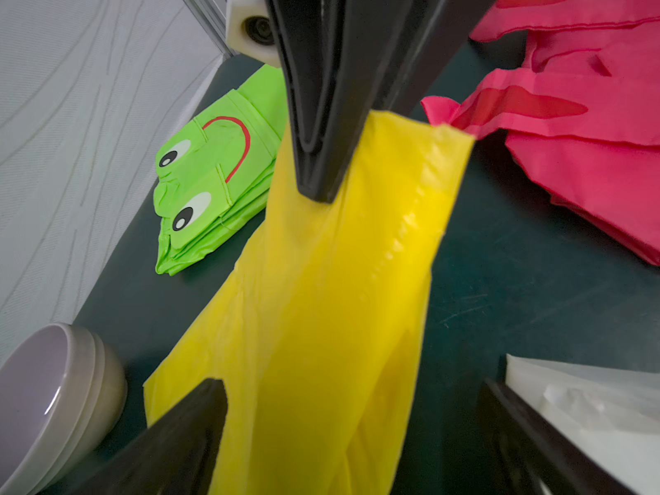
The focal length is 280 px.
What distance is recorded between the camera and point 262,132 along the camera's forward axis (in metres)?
0.317

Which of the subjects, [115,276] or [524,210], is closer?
[524,210]

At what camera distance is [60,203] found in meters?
0.380

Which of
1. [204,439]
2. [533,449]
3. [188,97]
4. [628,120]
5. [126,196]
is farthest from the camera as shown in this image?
[188,97]

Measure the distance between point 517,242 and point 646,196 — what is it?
66 millimetres

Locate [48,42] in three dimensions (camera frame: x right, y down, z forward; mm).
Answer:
(-346, -238, 369)

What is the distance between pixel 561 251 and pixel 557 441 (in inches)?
4.97

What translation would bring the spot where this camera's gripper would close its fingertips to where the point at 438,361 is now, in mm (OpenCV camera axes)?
(55, 14, 62)

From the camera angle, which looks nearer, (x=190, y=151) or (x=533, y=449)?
(x=533, y=449)

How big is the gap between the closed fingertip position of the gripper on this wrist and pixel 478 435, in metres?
0.088

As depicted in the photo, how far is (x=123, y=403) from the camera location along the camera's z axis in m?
0.254

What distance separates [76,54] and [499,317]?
566 mm

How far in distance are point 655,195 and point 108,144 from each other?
1.900 ft

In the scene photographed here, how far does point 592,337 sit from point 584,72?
0.165 metres

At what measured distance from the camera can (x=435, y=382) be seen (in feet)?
0.505

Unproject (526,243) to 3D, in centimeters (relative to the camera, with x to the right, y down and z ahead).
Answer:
(12.1, -0.2, 16.0)

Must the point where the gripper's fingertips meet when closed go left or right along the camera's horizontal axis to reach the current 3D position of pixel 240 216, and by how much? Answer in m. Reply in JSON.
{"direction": "left", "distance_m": 0.096}

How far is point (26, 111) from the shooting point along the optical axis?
1.165ft

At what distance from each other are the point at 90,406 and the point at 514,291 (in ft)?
0.995

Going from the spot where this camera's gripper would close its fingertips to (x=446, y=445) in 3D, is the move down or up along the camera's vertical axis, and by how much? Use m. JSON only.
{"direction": "down", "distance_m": 0.048}

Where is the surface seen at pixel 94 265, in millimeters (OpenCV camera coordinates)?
(-315, 22, 403)

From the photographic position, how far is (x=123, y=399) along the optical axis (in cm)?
25.4

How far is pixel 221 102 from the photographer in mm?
400

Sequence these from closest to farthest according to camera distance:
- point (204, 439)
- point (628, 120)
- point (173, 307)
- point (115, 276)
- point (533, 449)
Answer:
point (533, 449) < point (204, 439) < point (628, 120) < point (173, 307) < point (115, 276)

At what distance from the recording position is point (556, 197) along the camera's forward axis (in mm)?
157

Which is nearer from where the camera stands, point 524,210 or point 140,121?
point 524,210

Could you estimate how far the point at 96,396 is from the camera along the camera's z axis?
0.226 meters
